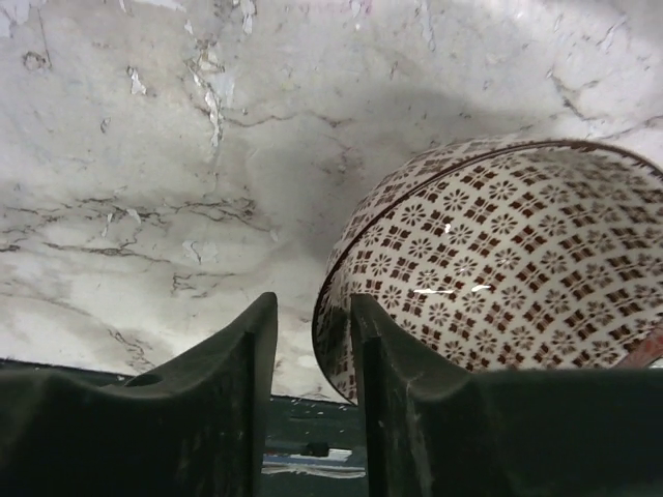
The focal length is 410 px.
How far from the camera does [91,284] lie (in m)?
0.176

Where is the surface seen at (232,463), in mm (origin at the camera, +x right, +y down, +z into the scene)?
(-21, 43, 83)

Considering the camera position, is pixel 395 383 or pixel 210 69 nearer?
pixel 395 383

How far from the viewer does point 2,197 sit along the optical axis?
150 millimetres

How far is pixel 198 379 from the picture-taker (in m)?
0.073

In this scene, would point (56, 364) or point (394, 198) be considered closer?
point (394, 198)

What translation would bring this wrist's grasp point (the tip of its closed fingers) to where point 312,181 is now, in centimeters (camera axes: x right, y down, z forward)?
(-0.1, -4.5, 1.0)

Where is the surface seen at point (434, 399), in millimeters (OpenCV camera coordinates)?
(11, 16, 44)

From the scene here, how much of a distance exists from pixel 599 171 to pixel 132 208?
160 millimetres

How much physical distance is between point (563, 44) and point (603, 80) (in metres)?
0.023

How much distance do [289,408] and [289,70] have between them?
0.188 m

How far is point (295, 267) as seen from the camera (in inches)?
7.17

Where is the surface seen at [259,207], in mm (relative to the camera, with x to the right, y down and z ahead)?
(-29, -17, 163)

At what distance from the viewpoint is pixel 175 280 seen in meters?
0.179

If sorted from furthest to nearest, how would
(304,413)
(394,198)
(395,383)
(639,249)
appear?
(304,413), (639,249), (394,198), (395,383)

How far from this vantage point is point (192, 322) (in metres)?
0.194

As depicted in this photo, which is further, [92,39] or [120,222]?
[120,222]

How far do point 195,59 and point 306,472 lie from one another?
10.38 inches

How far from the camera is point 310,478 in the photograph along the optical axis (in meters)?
0.286

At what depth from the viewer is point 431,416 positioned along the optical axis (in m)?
0.047

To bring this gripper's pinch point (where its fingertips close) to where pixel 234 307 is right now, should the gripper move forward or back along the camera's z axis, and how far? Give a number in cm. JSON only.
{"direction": "forward", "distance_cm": 4.2}

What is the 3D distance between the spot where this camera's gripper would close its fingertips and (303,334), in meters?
0.064

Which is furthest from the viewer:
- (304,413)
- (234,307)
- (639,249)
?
(304,413)

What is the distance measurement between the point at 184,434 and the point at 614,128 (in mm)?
182

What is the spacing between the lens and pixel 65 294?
178 mm

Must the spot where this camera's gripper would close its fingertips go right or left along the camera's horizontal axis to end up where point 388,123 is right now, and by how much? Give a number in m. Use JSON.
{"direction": "right", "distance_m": 0.027}

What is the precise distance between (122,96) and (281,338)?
0.127m
